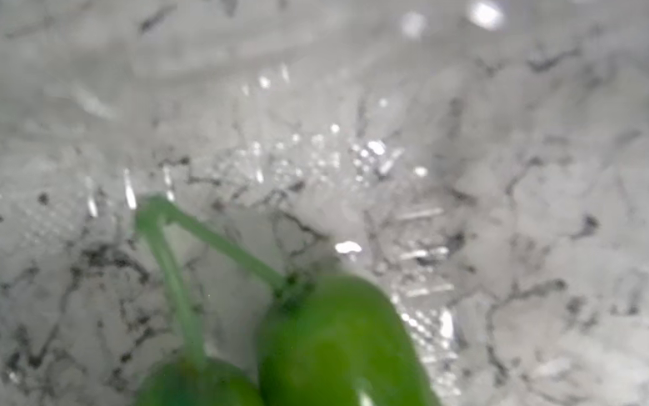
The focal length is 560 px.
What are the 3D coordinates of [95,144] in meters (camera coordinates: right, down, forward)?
(-0.033, -0.008, 0.075)

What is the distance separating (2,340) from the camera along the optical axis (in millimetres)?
76

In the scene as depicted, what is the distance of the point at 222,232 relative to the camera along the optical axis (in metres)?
0.08

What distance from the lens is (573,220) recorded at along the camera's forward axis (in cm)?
9.7

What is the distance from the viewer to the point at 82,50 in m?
0.07

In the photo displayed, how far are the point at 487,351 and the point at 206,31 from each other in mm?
64

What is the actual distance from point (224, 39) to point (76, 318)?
45 millimetres

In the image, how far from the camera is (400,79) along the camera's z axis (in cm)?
8.5

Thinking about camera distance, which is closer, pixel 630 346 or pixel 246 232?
pixel 246 232

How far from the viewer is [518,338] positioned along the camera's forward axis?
99mm

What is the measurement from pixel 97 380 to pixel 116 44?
1.89 inches

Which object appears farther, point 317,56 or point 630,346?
point 630,346

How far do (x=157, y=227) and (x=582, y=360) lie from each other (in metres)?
0.07

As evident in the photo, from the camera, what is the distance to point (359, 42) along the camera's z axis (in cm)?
8.2

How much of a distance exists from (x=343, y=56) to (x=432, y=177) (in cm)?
2.2

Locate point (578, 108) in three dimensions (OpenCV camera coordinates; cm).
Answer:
(3.5, -1.3, 9.3)

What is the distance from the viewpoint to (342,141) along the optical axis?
3.33 inches

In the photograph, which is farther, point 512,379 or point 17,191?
point 512,379

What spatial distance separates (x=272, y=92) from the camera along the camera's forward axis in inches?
3.16

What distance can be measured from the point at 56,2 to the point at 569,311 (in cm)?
8.9

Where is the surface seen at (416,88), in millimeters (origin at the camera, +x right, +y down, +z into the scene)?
(12, -15, 86)
